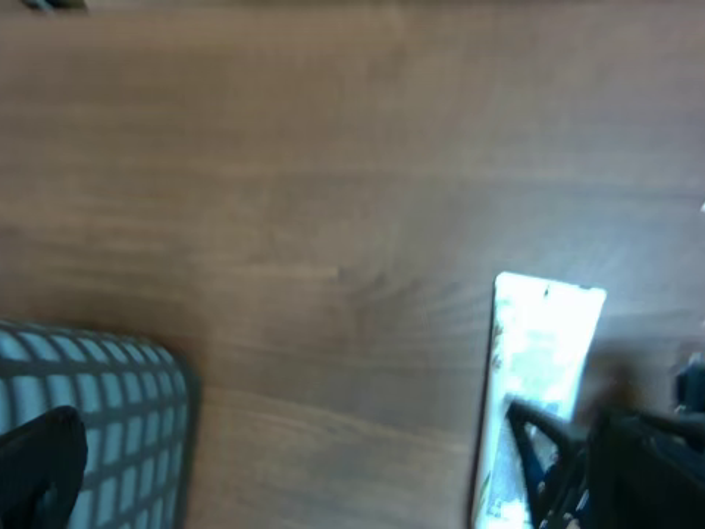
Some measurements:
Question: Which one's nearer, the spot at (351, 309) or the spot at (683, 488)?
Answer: spot at (683, 488)

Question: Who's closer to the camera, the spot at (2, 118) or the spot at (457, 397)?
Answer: spot at (457, 397)

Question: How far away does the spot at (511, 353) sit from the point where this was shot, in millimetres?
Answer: 372

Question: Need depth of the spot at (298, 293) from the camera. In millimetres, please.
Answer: 424

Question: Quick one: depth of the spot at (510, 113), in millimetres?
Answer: 409

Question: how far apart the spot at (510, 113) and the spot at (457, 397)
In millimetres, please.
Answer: 240

